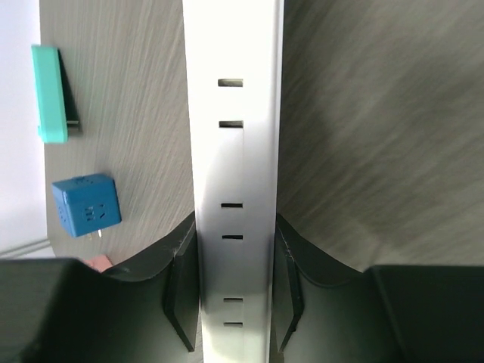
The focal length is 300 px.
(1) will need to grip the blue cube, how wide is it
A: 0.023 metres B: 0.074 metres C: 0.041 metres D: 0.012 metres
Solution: B: 0.074 metres
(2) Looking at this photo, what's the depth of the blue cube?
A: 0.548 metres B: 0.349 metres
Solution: B: 0.349 metres
